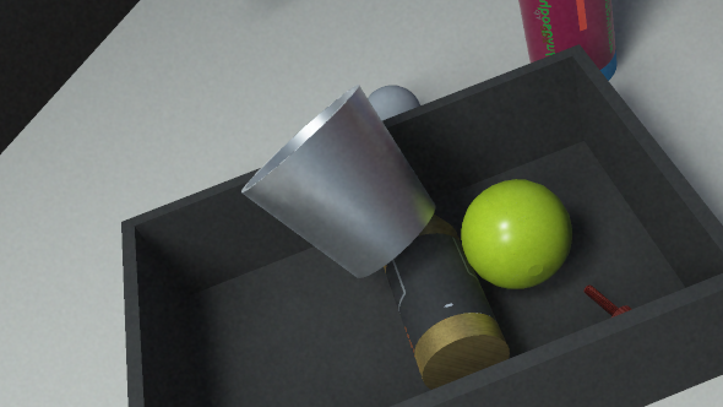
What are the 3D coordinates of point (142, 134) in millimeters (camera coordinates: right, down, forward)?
(-180, -57, 706)

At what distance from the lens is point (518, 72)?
50.2 centimetres

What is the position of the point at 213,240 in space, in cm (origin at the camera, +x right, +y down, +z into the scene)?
(-9.3, 2.4, 53.2)

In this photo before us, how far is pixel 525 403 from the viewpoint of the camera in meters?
0.383

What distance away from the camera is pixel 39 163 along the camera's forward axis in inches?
28.33

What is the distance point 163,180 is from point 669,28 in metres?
0.401

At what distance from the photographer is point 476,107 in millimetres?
508

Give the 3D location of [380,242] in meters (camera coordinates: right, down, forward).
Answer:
(0.010, 0.020, 0.428)

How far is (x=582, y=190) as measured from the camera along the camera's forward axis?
1.703 ft

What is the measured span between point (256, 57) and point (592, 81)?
348mm

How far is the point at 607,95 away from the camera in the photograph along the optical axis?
18.37 inches

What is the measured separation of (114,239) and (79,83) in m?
0.228

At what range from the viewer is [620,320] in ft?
1.200

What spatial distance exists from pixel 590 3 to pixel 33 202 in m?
0.455

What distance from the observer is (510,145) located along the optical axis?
0.536 meters

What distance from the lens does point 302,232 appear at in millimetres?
438

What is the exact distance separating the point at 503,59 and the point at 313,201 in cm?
27.9
